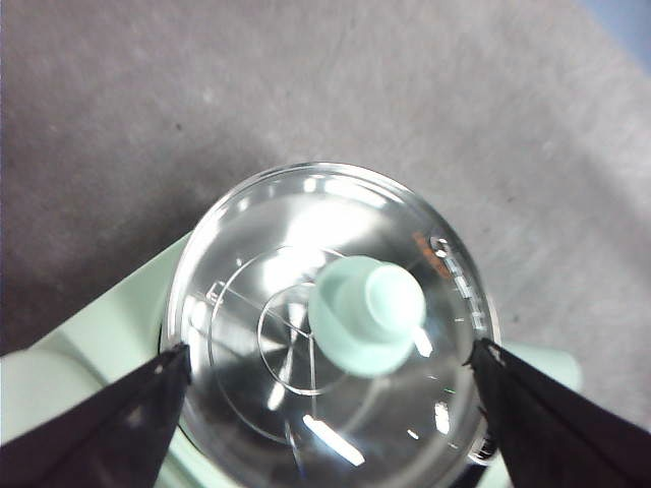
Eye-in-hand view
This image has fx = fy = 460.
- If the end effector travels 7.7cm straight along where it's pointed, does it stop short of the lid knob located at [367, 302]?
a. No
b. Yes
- a.
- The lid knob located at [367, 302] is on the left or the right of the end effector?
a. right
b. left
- a.
